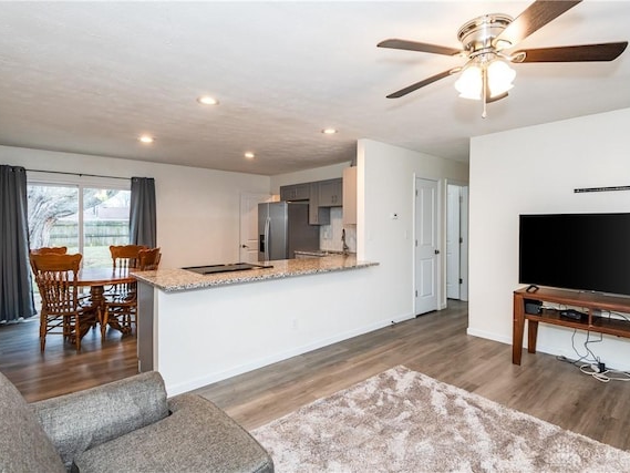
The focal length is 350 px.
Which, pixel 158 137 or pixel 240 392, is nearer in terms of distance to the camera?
pixel 240 392

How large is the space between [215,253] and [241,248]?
549 millimetres

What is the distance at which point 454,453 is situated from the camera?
2.05 meters

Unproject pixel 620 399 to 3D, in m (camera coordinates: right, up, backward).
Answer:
(2.39, -1.27, -2.72)

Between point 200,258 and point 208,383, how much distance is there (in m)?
3.77

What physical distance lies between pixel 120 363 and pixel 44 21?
2.92m

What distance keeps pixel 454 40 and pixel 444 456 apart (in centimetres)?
240

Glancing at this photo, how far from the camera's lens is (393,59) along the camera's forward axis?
7.13ft

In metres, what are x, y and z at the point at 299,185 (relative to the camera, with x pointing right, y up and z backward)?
(-0.28, 0.92, -6.26)

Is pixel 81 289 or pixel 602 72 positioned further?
pixel 81 289

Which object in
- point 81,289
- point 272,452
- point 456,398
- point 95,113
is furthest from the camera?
point 81,289

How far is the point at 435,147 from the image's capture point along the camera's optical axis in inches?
187

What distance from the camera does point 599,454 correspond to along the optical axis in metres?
2.05

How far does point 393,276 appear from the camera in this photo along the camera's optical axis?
15.5 ft

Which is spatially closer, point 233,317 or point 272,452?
point 272,452

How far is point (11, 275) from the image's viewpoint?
457 cm

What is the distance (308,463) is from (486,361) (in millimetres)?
2300

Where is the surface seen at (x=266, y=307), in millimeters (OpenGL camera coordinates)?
(-478, -694, -3378)

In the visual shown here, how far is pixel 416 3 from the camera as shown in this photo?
164cm

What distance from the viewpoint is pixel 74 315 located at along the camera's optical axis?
12.4 feet

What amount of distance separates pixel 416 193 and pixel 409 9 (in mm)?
3593

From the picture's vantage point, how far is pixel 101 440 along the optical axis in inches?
56.6

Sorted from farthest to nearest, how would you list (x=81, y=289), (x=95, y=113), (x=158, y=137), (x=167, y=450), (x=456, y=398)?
1. (x=81, y=289)
2. (x=158, y=137)
3. (x=95, y=113)
4. (x=456, y=398)
5. (x=167, y=450)
